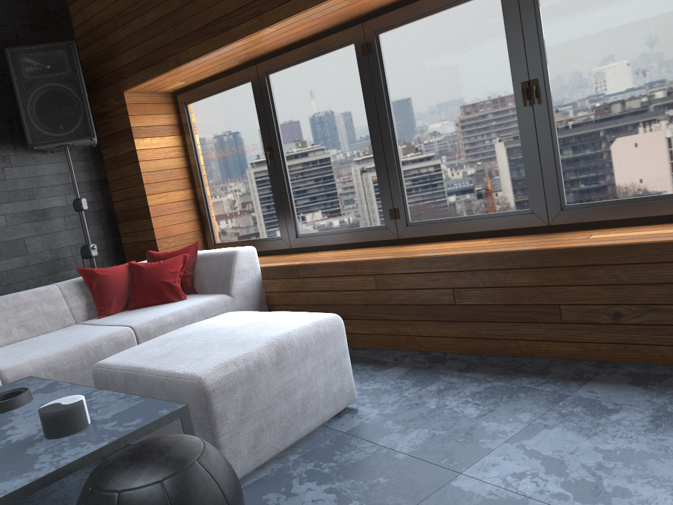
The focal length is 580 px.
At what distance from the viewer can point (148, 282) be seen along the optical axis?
368 cm

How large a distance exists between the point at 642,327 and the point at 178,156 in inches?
144

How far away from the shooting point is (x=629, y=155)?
9.21 feet

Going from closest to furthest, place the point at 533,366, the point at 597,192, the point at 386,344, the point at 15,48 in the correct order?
the point at 533,366 → the point at 597,192 → the point at 386,344 → the point at 15,48

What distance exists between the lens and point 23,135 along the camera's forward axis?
14.3ft

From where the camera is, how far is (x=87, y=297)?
3.67 meters

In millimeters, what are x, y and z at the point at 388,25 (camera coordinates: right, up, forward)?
(305, 1335, 3445)

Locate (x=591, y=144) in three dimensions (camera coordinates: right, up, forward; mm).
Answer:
(1268, 529, 2902)

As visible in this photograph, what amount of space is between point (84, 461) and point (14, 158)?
3.51m

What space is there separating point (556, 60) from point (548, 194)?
0.67m

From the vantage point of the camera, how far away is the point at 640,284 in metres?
2.46

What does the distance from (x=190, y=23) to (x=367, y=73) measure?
124 centimetres

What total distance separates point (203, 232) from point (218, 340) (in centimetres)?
270

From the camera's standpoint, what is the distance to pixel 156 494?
49.8 inches

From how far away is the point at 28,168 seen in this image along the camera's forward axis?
4376 mm

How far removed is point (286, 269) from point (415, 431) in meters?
1.72

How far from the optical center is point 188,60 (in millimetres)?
3920

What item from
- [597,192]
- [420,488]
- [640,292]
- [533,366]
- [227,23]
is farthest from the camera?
[227,23]

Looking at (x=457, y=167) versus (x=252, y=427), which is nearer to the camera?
(x=252, y=427)

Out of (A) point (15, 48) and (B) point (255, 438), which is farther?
(A) point (15, 48)

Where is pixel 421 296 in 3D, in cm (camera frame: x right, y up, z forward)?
(46, -24, 315)

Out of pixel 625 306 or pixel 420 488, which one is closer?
pixel 420 488

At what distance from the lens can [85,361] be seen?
291cm
